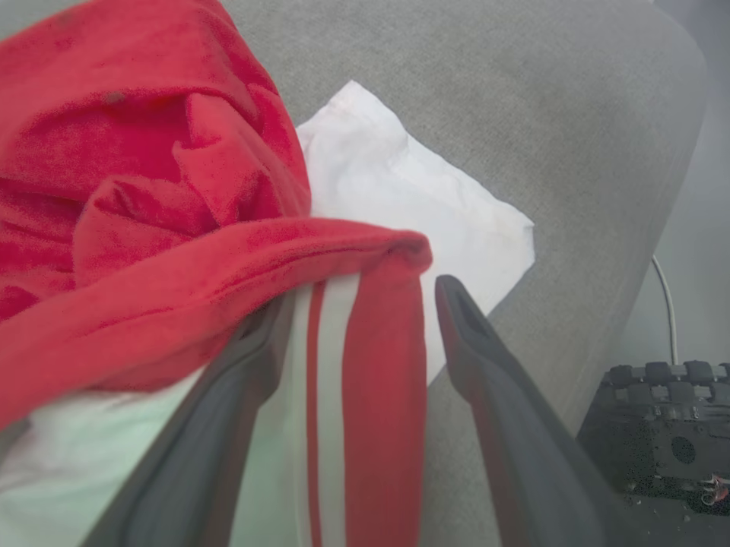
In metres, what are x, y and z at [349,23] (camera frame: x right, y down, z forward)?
(-0.011, -0.173, 0.247)

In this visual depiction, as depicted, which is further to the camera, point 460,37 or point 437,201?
point 460,37

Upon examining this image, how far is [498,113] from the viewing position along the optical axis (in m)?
0.227

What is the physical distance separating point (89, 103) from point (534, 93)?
251mm

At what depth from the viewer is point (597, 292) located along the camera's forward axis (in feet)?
0.639

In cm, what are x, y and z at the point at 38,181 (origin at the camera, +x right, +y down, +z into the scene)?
(-11.1, -3.1, 12.4)

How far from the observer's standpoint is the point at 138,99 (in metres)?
0.123

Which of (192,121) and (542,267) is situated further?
(542,267)

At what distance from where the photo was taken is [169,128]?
13.2 cm

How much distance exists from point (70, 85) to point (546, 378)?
22.3 centimetres

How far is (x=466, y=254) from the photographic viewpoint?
0.586 ft

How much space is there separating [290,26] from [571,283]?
238 millimetres

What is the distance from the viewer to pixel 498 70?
0.810ft

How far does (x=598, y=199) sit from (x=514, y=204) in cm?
6.2

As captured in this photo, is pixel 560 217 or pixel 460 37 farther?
pixel 460 37

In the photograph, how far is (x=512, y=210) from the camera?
196 mm

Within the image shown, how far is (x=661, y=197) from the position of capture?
0.223 meters
